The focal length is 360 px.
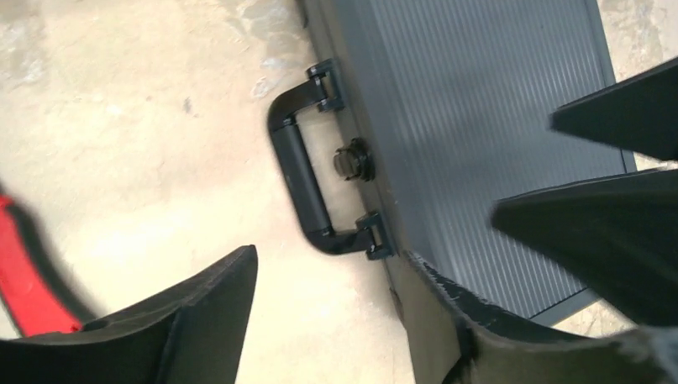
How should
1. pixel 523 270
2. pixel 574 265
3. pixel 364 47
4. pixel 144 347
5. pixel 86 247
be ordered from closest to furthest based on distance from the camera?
pixel 144 347 < pixel 574 265 < pixel 364 47 < pixel 523 270 < pixel 86 247

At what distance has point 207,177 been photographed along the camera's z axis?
299 mm

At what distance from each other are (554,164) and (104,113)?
341 millimetres

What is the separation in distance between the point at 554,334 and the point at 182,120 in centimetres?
29.5

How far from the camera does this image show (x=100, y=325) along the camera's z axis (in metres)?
0.074

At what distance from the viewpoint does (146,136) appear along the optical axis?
0.942 feet

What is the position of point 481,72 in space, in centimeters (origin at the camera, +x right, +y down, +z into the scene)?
(9.8, -8.2, 24.7)

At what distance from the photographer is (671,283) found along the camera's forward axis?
113 mm

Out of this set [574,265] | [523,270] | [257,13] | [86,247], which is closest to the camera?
[574,265]

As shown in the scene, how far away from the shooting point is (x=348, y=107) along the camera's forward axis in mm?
270

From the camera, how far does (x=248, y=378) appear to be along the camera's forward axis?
0.309m

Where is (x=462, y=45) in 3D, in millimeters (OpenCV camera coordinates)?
(84, -99, 243)

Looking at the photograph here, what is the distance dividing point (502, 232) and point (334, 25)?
170 mm

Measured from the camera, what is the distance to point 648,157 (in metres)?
0.176

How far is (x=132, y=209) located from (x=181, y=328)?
0.243 metres

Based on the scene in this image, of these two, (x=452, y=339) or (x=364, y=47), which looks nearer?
(x=452, y=339)

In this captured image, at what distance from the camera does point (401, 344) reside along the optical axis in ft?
1.124

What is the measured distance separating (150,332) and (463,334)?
0.196 ft

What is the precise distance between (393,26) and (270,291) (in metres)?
0.229

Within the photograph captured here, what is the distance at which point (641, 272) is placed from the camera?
11.8 cm

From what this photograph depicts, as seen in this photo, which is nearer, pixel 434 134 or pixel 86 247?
pixel 434 134

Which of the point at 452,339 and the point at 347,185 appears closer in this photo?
the point at 452,339

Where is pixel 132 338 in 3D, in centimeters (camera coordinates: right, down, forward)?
(-3.6, 2.5, 6.2)
